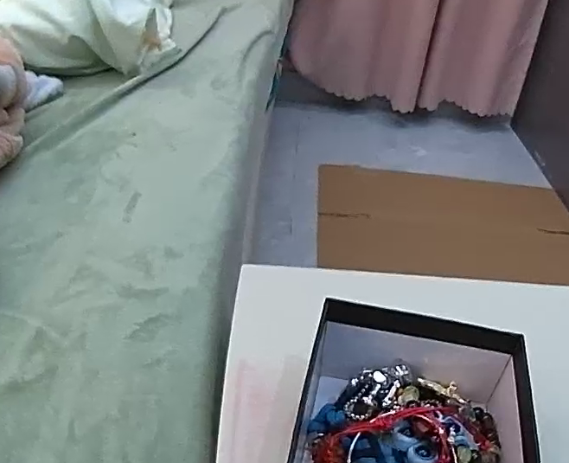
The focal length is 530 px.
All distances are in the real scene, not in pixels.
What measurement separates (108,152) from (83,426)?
31.3 cm

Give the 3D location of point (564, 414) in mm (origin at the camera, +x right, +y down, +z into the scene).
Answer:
(161, 106, 266)

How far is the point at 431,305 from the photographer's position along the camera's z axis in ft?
1.12

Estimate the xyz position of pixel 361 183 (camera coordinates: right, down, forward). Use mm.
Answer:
(192, -120, 1337)

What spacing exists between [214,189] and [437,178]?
3.377 ft

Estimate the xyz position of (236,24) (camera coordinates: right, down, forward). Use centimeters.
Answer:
(-10.5, -37.4, 92.1)

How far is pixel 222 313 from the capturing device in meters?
0.36

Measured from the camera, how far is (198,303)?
1.140 ft

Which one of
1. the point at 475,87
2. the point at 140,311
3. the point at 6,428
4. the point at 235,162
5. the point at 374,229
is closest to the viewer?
the point at 6,428

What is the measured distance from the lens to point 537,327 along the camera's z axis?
1.071 feet

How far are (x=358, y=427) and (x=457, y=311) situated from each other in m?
0.15

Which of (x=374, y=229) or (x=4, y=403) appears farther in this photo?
(x=374, y=229)

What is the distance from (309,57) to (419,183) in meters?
0.57

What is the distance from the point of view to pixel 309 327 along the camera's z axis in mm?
323

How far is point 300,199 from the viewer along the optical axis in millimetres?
1270

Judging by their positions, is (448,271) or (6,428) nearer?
(6,428)

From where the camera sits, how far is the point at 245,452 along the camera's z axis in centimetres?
25.0

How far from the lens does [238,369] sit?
0.29 m

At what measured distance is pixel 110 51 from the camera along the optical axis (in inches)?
25.49

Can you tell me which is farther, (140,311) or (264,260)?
(264,260)

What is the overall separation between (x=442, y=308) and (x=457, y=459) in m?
0.14

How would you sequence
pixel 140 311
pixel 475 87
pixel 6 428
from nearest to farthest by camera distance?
pixel 6 428 < pixel 140 311 < pixel 475 87

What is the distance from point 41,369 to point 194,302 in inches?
4.37
